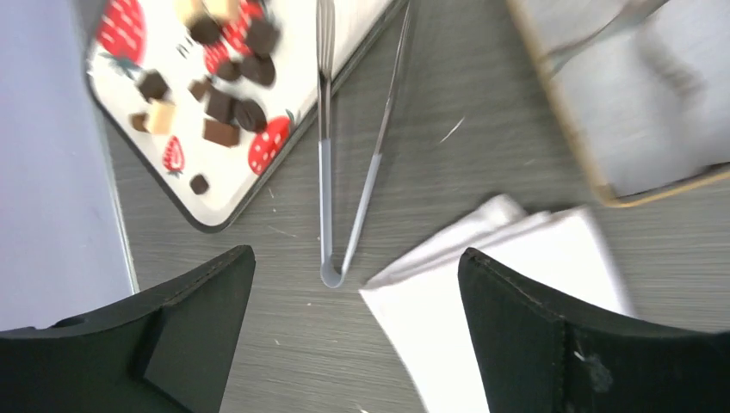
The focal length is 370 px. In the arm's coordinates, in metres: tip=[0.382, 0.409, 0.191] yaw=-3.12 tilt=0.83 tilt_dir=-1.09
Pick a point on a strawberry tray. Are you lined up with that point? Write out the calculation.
Strawberry tray: pixel (211, 159)
Going straight down, the gripper lands at: (447, 204)
Gap right in the image ≈ -0.250 m
Gap up in the image ≈ 0.033 m
Image right, in the arm's axes = (cos(yaw), sin(yaw)) = (cos(-3.12), sin(-3.12)) = (-1.000, -0.022)
Image up, in the arm's axes = (-sin(yaw), cos(yaw)) = (0.022, -1.000)
Move = gap right × image right + gap up × image up = -0.250 × (-1.000, -0.022) + 0.033 × (0.022, -1.000) = (0.251, -0.028) m
Goal = tip + move = (0.382, 0.409) + (0.251, -0.028) = (0.633, 0.381) m
Distance to move = √(0.251² + (-0.028)²) = 0.253 m
Lined up (within 0.02 m)? 0.253 ≥ 0.02, so no
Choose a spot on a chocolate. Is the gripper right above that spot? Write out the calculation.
Chocolate: pixel (221, 133)
Going straight down, the gripper lands at: (447, 204)
Gap right in the image ≈ -0.216 m
Gap up in the image ≈ 0.059 m
Image right, in the arm's axes = (cos(yaw), sin(yaw)) = (cos(-3.12), sin(-3.12)) = (-1.000, -0.022)
Image up, in the arm's axes = (-sin(yaw), cos(yaw)) = (0.022, -1.000)
Move = gap right × image right + gap up × image up = -0.216 × (-1.000, -0.022) + 0.059 × (0.022, -1.000) = (0.217, -0.054) m
Goal = tip + move = (0.382, 0.409) + (0.217, -0.054) = (0.599, 0.355) m
Distance to move = √(0.217² + (-0.054)²) = 0.224 m
Lined up (within 0.02 m)? 0.224 ≥ 0.02, so no
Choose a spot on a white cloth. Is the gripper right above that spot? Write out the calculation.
White cloth: pixel (546, 244)
Going straight down, the gripper lands at: (447, 204)
Gap right in the image ≈ 0.074 m
Gap up in the image ≈ -0.022 m
Image right, in the arm's axes = (cos(yaw), sin(yaw)) = (cos(-3.12), sin(-3.12)) = (-1.000, -0.022)
Image up, in the arm's axes = (-sin(yaw), cos(yaw)) = (0.022, -1.000)
Move = gap right × image right + gap up × image up = 0.074 × (-1.000, -0.022) + (-0.022) × (0.022, -1.000) = (-0.074, 0.020) m
Goal = tip + move = (0.382, 0.409) + (-0.074, 0.020) = (0.308, 0.429) m
Distance to move = √((-0.074)² + 0.020²) = 0.077 m
Lined up (within 0.02 m)? 0.077 ≥ 0.02, so no
